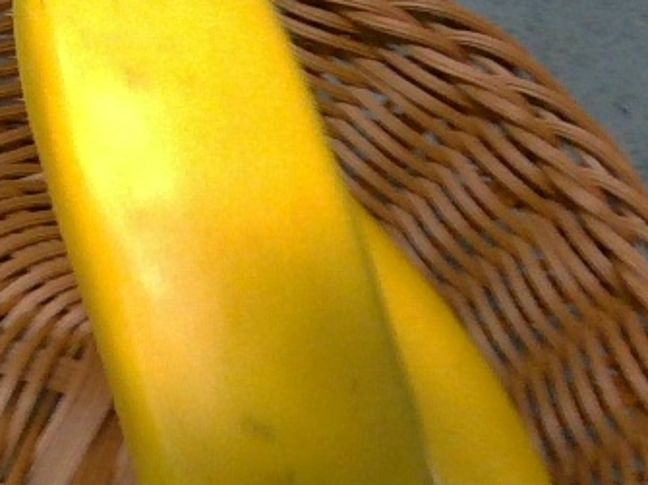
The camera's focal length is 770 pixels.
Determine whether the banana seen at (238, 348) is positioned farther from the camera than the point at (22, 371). No.
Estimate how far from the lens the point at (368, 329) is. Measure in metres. 0.089
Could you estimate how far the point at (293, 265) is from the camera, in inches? 3.4
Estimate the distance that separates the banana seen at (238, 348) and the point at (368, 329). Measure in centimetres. 1.6
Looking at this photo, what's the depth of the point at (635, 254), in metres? 0.168
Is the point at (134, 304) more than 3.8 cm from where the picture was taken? Yes.
